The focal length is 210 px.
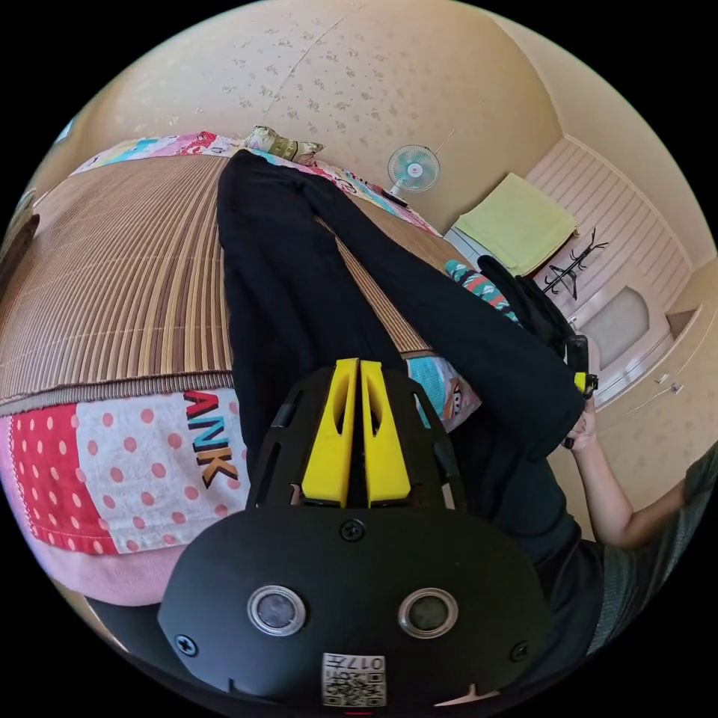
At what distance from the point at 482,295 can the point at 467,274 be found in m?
0.112

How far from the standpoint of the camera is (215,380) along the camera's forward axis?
13.8 centimetres

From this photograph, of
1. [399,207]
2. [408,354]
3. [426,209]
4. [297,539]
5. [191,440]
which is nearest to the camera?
[297,539]

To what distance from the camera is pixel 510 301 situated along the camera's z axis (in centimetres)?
58.7

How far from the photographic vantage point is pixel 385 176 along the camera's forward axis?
1357mm

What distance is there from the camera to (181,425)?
4.33 inches

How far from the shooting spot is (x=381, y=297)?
32.3 cm

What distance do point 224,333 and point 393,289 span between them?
0.255m

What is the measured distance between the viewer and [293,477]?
0.210 feet

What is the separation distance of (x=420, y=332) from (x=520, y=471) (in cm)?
34.8

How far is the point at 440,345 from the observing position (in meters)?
0.294

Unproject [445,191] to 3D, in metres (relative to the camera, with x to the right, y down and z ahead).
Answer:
(0.875, -1.807, 1.621)

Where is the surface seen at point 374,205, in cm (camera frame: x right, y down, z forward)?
(7.0, -81.6, 88.6)

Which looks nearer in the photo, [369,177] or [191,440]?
[191,440]

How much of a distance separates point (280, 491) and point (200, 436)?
0.337 feet

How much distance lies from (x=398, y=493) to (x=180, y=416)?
0.478 ft

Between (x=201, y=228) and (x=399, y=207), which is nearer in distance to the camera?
(x=201, y=228)

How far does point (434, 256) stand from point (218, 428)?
923 mm

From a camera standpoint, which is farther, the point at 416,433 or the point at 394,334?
the point at 394,334

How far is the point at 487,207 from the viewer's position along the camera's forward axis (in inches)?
67.26

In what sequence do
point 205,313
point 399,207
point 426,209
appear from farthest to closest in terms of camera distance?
point 426,209 > point 399,207 > point 205,313

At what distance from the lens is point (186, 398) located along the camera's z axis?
120 millimetres

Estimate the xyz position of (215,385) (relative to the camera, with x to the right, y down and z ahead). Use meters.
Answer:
(-0.109, 0.014, 0.137)
